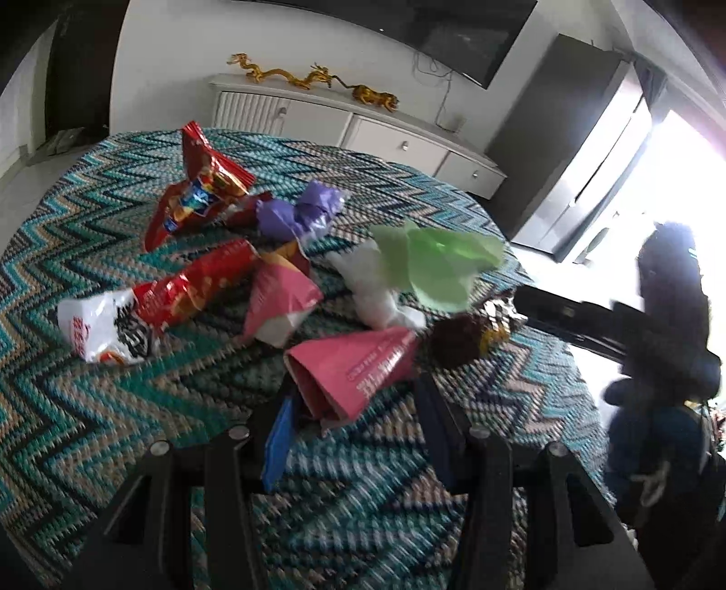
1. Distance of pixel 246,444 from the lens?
The distance from the camera to pixel 246,444 is 0.071 m.
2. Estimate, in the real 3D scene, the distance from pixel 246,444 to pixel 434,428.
The vector from pixel 246,444 to pixel 434,428 has a length of 0.063 m.
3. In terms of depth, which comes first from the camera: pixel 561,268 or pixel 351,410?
For pixel 561,268 versus pixel 351,410, closer to the camera is pixel 351,410.
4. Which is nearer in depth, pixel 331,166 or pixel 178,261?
Between pixel 331,166 and pixel 178,261, the lens is nearest to pixel 178,261.
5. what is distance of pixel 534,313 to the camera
Measured from the camera, pixel 534,313 is 0.146 m away.
